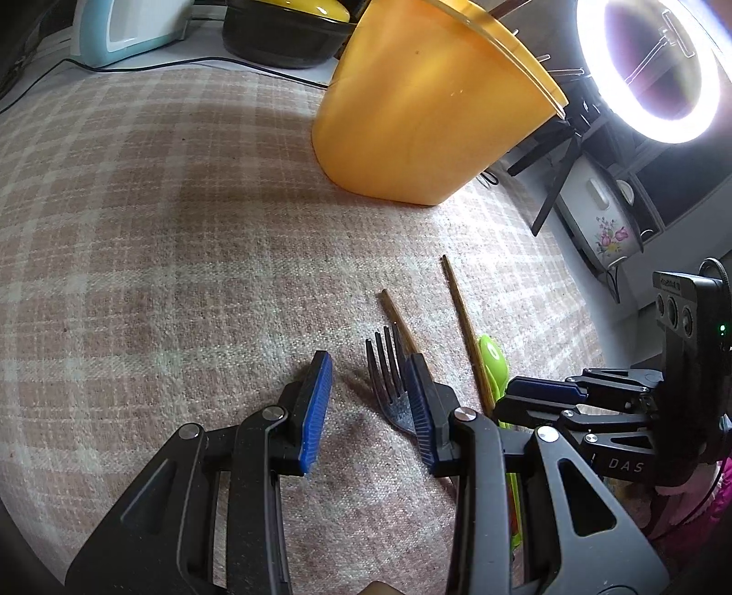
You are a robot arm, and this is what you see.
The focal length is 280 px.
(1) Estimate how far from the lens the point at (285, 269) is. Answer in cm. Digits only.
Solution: 13.5
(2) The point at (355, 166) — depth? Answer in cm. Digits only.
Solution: 16.1
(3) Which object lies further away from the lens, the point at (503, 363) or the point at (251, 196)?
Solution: point at (503, 363)
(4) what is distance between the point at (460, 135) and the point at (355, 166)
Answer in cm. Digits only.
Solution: 6.6
